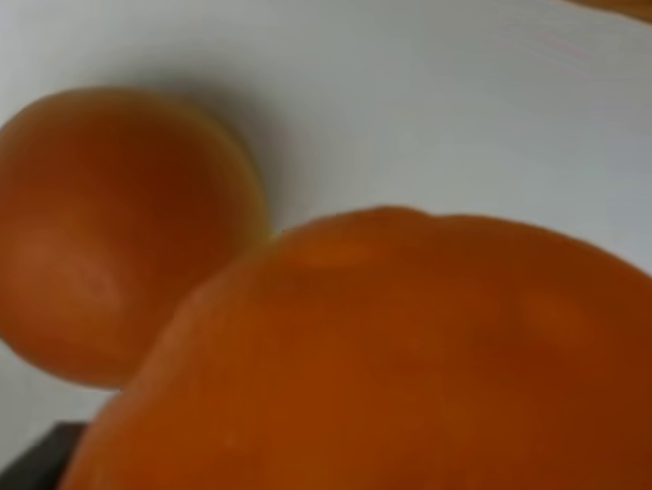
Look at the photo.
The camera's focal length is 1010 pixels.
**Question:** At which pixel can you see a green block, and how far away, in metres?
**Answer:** There isn't a green block in this view.

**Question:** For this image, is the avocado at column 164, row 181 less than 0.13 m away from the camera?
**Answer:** I can't see the avocado here.

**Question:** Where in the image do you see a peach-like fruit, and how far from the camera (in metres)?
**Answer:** column 105, row 228, 0.205 m

